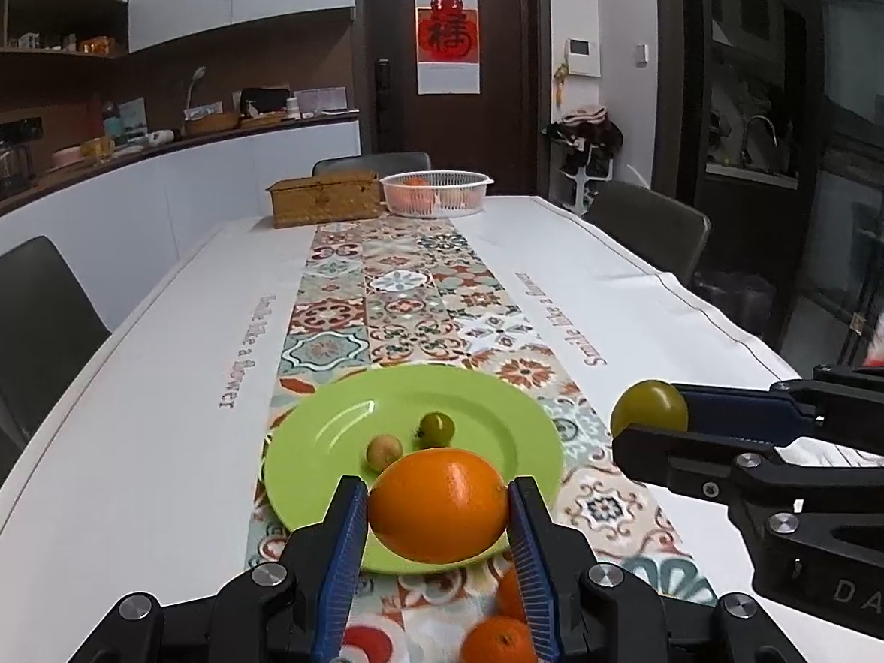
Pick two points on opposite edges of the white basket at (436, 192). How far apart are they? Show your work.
Real span ≈ 23.2 cm
Edges: (384, 194), (485, 194)
Apparent span = 485 − 384 = 101 px
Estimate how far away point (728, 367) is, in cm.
45.2
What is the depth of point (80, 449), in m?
0.35
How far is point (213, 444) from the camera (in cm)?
36.7
